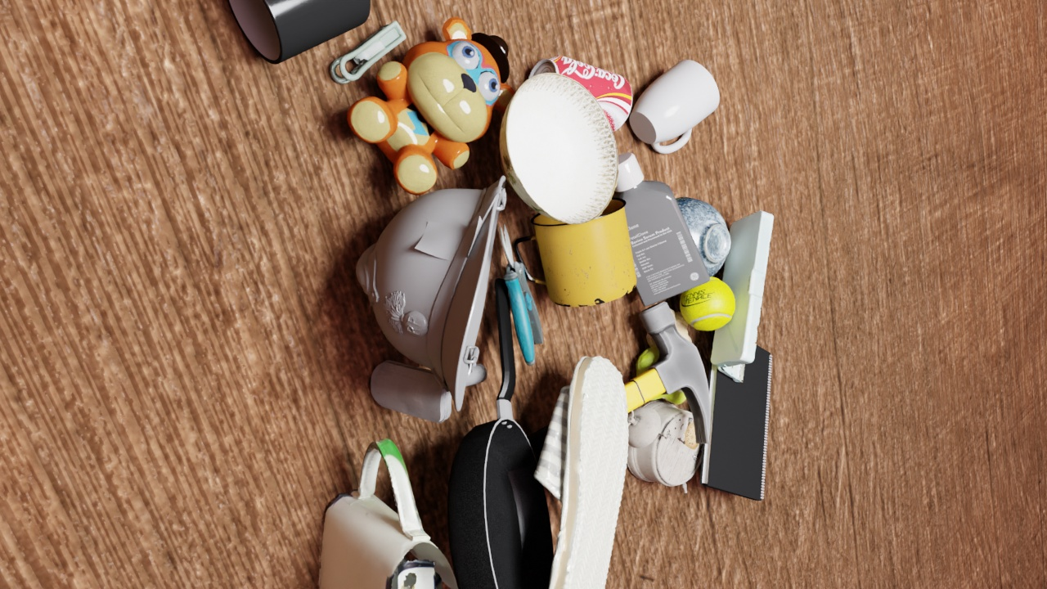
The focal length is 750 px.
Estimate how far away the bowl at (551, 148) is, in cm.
73.8
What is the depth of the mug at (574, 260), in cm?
80.3
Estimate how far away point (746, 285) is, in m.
0.923
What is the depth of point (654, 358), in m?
0.912
